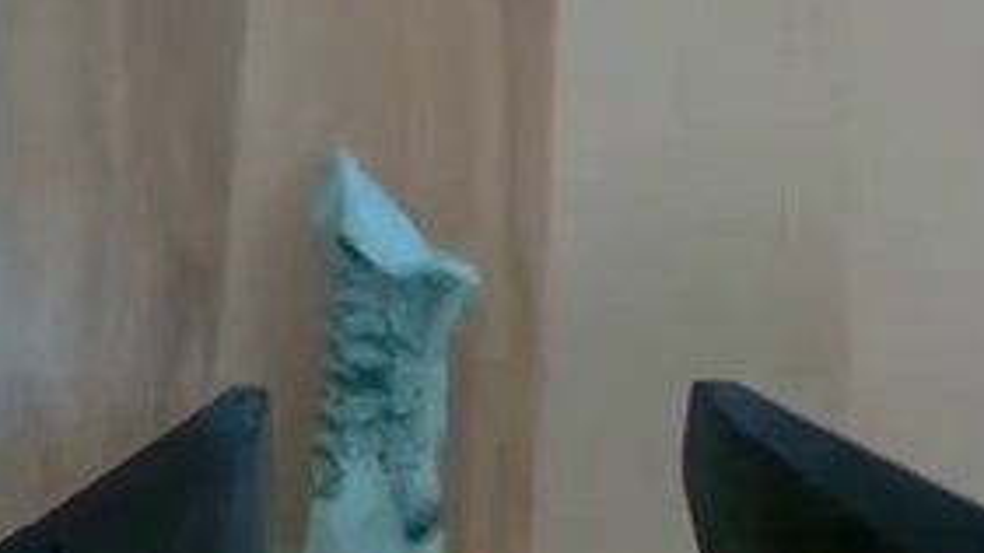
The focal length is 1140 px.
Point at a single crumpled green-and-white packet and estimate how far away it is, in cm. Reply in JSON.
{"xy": [383, 421], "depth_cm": 13.7}
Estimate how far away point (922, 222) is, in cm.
16.3
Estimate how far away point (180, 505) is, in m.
0.078
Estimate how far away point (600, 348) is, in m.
0.156
